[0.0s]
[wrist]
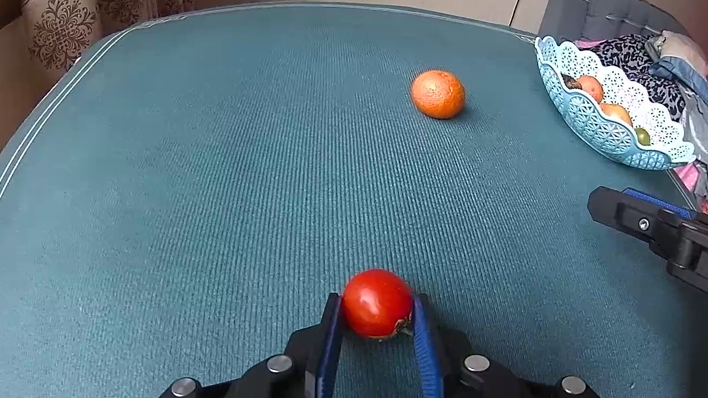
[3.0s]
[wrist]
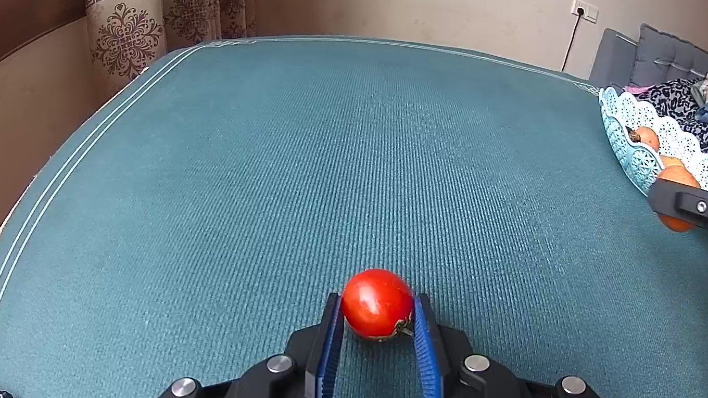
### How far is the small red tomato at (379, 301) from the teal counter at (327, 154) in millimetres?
131 mm

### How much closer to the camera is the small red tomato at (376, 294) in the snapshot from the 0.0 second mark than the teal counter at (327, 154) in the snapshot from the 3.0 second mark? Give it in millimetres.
100 mm

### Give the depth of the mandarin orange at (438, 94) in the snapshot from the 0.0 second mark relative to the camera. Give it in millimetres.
211 mm

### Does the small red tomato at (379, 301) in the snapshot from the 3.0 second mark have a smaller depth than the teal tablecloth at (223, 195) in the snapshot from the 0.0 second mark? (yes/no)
Yes

